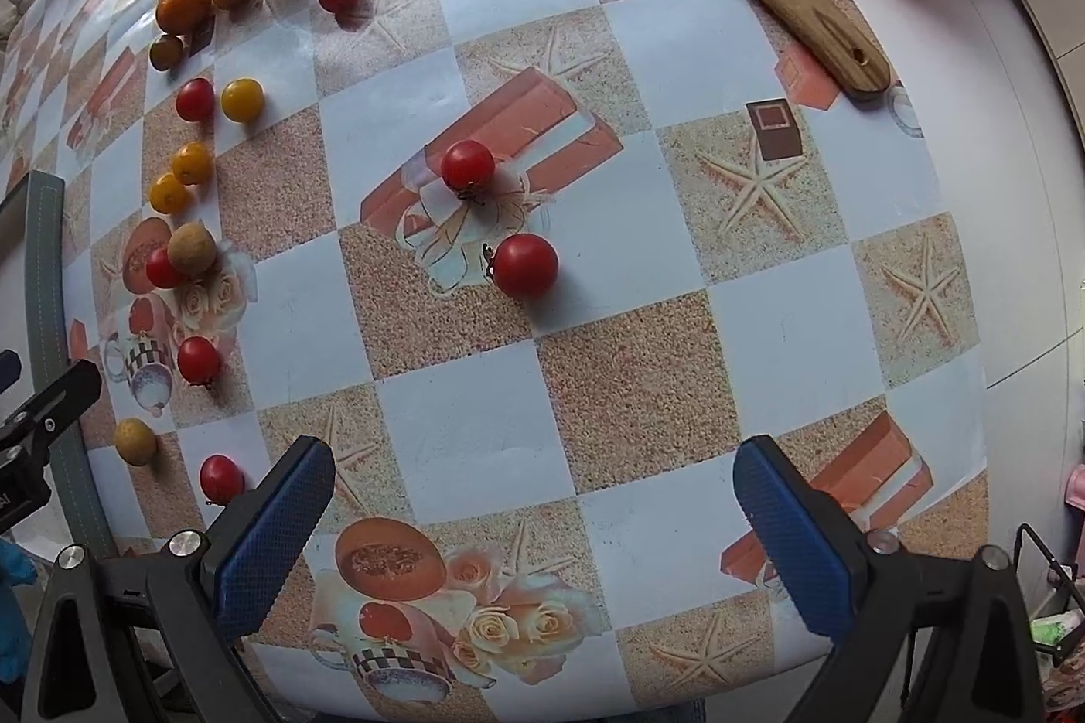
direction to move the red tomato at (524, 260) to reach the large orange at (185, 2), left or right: left
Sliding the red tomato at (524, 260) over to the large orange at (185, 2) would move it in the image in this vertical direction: up.
